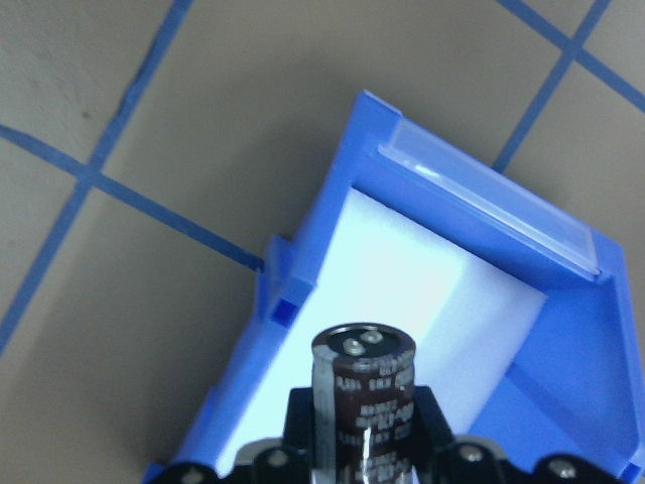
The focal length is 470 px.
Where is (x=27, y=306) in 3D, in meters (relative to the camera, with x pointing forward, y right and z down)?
(0.315, -0.205, 0.046)

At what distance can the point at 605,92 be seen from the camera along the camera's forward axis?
0.337 m

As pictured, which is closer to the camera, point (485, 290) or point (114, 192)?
point (114, 192)

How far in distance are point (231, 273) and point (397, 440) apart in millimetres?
220

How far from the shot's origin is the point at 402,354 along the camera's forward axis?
0.130m

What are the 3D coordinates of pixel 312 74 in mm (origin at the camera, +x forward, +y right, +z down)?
(311, -11, -110)

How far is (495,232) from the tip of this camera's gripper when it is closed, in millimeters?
171

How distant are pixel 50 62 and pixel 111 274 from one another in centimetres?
14.0

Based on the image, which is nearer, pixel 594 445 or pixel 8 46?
pixel 594 445

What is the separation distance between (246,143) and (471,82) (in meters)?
0.161

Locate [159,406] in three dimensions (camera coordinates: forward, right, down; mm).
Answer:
(340, -123, 123)

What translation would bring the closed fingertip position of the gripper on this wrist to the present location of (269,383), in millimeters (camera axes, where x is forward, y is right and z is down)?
(169, -53, 42)

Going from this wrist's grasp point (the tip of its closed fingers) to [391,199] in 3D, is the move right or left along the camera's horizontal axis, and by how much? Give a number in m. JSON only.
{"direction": "right", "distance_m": 0.030}

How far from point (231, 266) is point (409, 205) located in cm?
13.0

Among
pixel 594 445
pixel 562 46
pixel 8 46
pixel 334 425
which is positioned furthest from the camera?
pixel 562 46

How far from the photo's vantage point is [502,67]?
32.5 centimetres

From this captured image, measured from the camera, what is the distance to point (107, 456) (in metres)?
0.342

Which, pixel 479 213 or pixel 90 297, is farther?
pixel 90 297

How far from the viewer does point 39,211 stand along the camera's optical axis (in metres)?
0.305

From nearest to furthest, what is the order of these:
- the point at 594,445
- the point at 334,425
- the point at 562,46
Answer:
1. the point at 334,425
2. the point at 594,445
3. the point at 562,46

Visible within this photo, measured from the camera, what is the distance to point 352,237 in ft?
1.039

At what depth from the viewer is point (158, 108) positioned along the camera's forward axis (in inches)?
11.92

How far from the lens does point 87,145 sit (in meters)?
0.301

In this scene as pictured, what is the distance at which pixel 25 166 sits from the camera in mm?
299

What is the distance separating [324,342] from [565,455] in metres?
0.068

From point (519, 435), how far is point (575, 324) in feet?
0.274

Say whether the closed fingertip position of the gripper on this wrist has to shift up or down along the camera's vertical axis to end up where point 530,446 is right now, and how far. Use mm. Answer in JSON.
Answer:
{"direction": "down", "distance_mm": 75}
